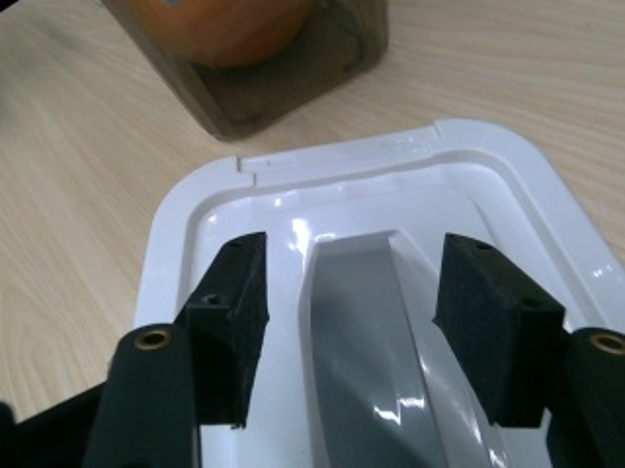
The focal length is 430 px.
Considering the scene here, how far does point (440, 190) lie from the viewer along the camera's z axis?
0.185 metres

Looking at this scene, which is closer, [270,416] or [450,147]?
[270,416]

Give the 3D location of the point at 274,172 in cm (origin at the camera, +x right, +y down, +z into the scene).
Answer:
(-1.7, -2.7, 19.0)

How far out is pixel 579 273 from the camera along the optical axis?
15.2cm

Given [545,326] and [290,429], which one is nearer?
[545,326]

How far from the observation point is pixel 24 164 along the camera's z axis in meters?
0.309

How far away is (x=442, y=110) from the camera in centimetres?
22.1

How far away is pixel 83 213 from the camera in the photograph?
0.257 meters

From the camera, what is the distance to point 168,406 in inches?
2.12

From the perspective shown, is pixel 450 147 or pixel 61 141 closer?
pixel 450 147

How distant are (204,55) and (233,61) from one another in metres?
0.015

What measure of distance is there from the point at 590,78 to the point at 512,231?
9.8cm

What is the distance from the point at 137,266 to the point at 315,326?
0.409 feet

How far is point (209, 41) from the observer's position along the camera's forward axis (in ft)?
0.653

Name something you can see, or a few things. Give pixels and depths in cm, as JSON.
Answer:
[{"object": "white lid", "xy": [504, 184], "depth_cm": 18.1}]

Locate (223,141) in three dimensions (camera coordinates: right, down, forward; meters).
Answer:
(-0.054, -0.056, 0.256)

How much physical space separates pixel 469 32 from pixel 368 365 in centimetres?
21.3

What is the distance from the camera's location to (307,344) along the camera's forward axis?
0.452 feet
